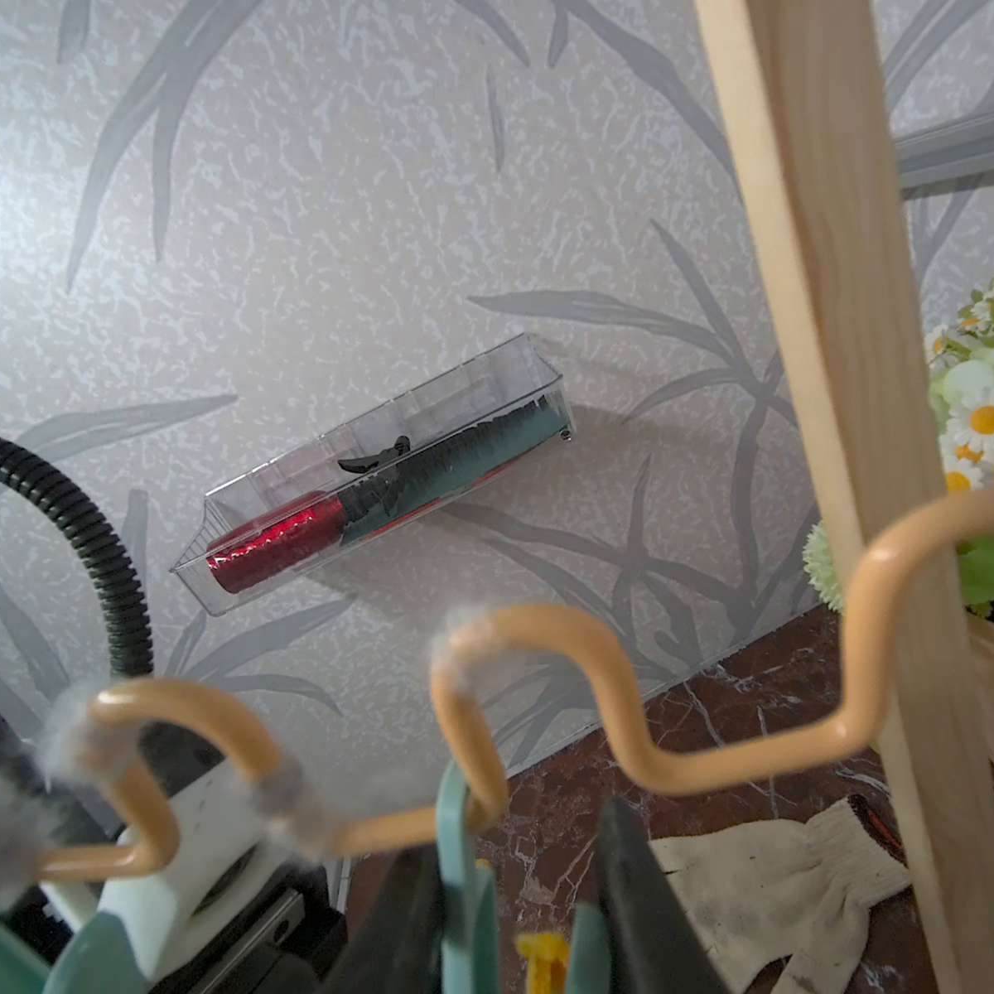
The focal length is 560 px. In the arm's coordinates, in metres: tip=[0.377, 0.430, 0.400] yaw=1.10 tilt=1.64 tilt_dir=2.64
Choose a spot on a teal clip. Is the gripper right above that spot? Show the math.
Teal clip: at (468, 881)
Going straight down, the gripper lands at: (522, 819)
Gap right in the picture ≈ -0.004 m
Gap up in the picture ≈ -0.017 m
Picture right, in the arm's axes = (cos(yaw), sin(yaw)) = (cos(1.10), sin(1.10)) = (0.454, 0.891)
Picture up, in the arm's axes = (-sin(yaw), cos(yaw)) = (-0.891, 0.454)
Move = gap right * picture right + gap up * picture up = -0.004 * (0.454, 0.891) + (-0.017) * (-0.891, 0.454) = (0.013, -0.011) m
Target = tip + move = (0.377, 0.430) + (0.013, -0.011) = (0.390, 0.419) m
Length of the move = sqrt(0.013^2 + (-0.011)^2) = 0.017 m
Lined up (within 0.02 m)? 0.017 < 0.02, so yes
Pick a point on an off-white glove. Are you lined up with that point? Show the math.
Off-white glove: at (778, 885)
Going straight down, the gripper lands at: (522, 819)
Gap right in the picture ≈ 0.037 m
Gap up in the picture ≈ 0.218 m (measured in the arm's xy plane; from this camera angle, the point appears below the landing spot)
Picture right, in the arm's axes = (cos(yaw), sin(yaw)) = (cos(1.10), sin(1.10)) = (0.454, 0.891)
Picture up, in the arm's axes = (-sin(yaw), cos(yaw)) = (-0.891, 0.454)
Move = gap right * picture right + gap up * picture up = 0.037 * (0.454, 0.891) + 0.218 * (-0.891, 0.454) = (-0.177, 0.132) m
Target = tip + move = (0.377, 0.430) + (-0.177, 0.132) = (0.200, 0.562) m
Length of the move = sqrt((-0.177)^2 + 0.132^2) = 0.221 m
Lined up (within 0.02 m)? 0.221 >= 0.02, so no
